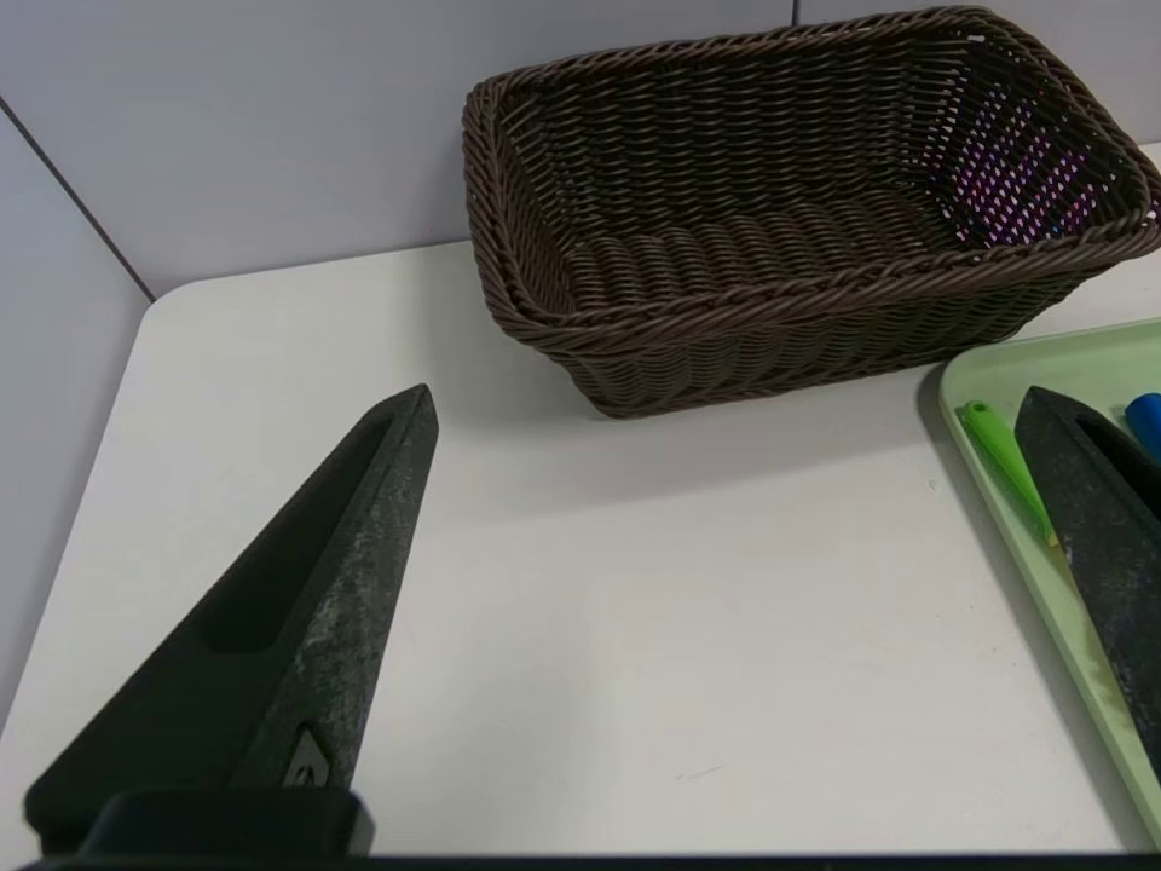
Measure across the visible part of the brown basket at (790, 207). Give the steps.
Actual size ≈ 29.5 cm
Opposite edges: (475, 257), (1138, 151)
Size in pixels = √((1138 - 475)² + (257 - 151)²) = 671 px
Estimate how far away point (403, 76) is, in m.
0.41
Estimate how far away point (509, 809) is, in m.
0.29
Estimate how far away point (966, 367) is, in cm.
39.2
